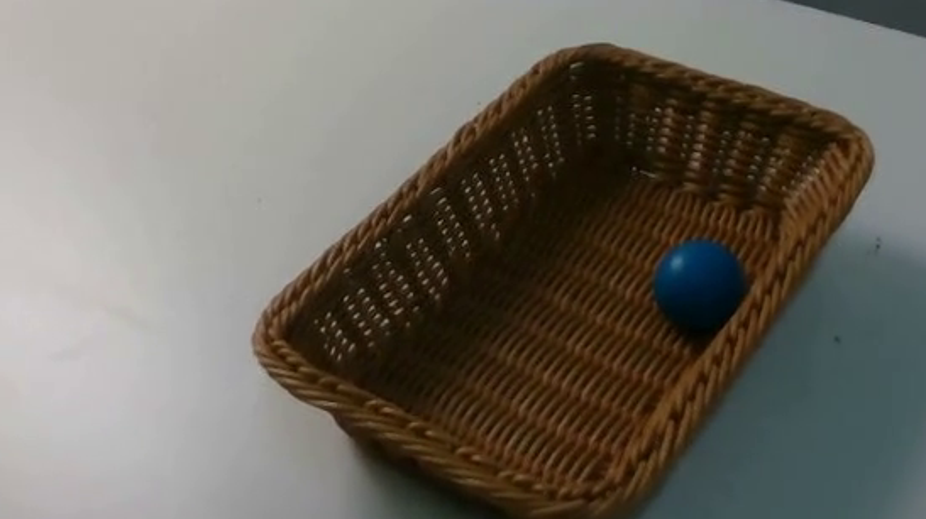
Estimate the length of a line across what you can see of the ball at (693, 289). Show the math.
Physical span: about 4.5 cm
Edge pixels: (667, 320), (729, 249)
Apparent span = sqrt((729 - 667)^2 + (320 - 249)^2) = 94 px
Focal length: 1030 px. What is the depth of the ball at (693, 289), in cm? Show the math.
Distance from the camera = focal length * physical span / apparent span = 1030 * 4.5 / 94 = 49.3 cm
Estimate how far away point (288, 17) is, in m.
0.746
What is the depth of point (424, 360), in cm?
51.5
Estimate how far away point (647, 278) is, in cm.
55.1
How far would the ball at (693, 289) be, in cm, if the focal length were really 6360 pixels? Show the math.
Distance from the camera = focal length * physical span / apparent span = 6360 * 4.5 / 94 = 304.5 cm
